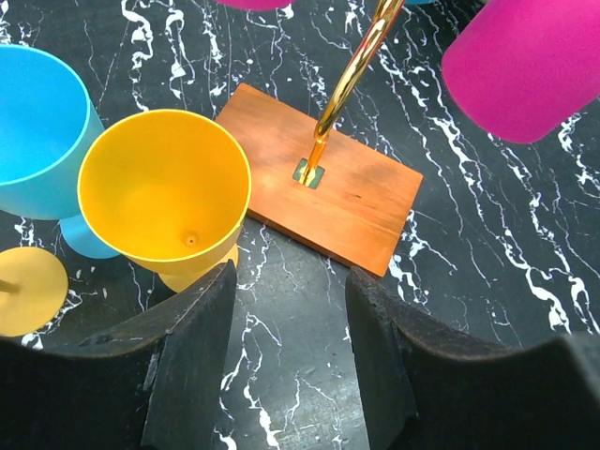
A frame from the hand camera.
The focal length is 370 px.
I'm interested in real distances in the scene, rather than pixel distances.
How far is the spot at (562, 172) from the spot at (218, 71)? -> 41.6cm
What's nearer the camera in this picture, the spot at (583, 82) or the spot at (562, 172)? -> the spot at (583, 82)
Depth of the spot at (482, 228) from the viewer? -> 39.1cm
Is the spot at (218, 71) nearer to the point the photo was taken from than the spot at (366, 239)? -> no
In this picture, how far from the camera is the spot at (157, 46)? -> 39.8cm
